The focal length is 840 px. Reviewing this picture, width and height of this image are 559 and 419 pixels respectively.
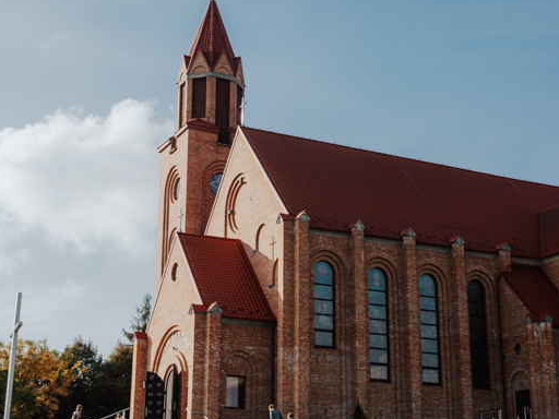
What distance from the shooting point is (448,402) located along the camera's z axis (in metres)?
34.9

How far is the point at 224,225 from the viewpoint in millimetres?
40452

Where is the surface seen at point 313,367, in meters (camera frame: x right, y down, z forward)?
(1.36, 6.21, 32.79)

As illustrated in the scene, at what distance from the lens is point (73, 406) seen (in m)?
55.1

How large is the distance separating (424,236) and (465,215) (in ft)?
13.3

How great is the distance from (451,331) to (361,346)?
4975 mm

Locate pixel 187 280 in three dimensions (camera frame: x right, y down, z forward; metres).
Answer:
(-3.89, 3.03, 35.62)

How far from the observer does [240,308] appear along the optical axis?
33619 mm

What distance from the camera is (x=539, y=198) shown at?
147ft

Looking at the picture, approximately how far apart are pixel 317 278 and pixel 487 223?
10.7 metres

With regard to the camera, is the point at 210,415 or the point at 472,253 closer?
the point at 210,415

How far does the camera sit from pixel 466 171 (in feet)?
145

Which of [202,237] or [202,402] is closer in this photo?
[202,402]

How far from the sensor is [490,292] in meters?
38.0

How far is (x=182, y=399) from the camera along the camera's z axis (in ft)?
110

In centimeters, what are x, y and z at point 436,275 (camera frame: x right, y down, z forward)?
(698, 295, 3686)

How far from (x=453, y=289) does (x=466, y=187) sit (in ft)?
27.2

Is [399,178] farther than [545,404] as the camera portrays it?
Yes

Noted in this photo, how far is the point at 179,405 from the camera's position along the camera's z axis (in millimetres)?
34075

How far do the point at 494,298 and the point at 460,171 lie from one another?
28.5ft

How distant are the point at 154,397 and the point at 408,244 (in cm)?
1249
